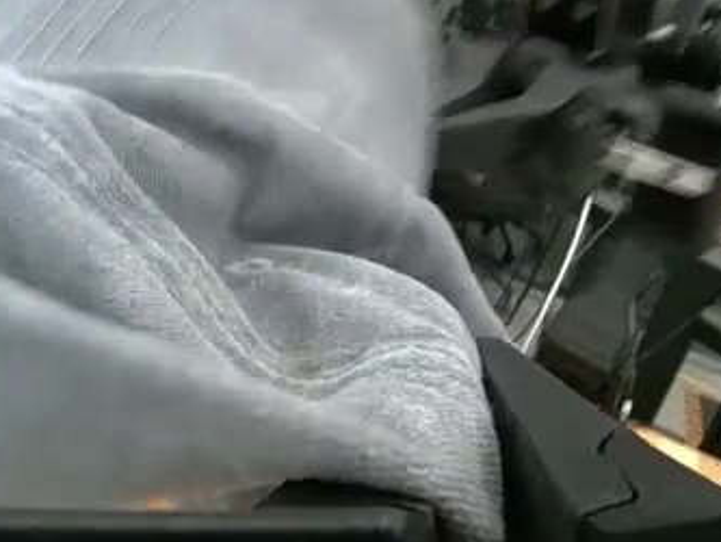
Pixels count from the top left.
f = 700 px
which farther the surface at 709,460 vs the surface at 670,96 ... the surface at 709,460
the surface at 709,460–the surface at 670,96 distance ... 644mm
the surface at 284,187 observed depth ... 107mm
the surface at 146,300 depth from viewpoint ... 87mm
the surface at 427,460 or the surface at 648,107 in front ... the surface at 427,460
point-to-point distance the surface at 146,300–the surface at 648,107 ... 257mm
